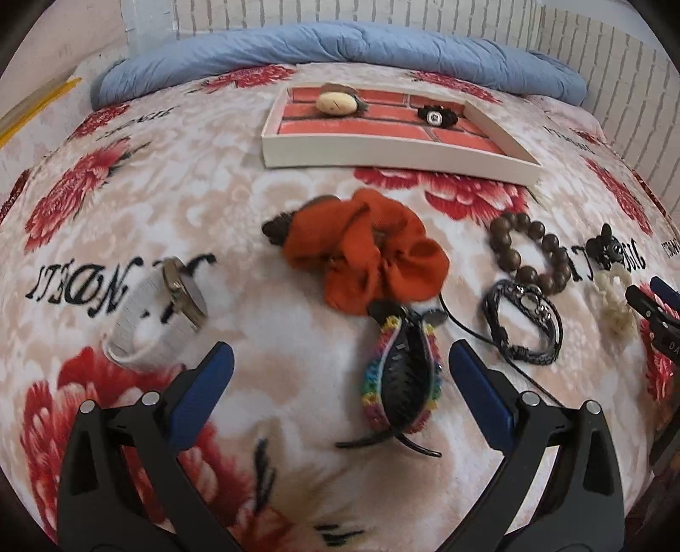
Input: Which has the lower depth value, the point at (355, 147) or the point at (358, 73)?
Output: The point at (355, 147)
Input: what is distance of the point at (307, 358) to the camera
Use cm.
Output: Around 13.6cm
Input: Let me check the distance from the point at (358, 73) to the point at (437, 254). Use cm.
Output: Around 62.3cm
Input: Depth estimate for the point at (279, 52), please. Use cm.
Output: Around 56.8cm
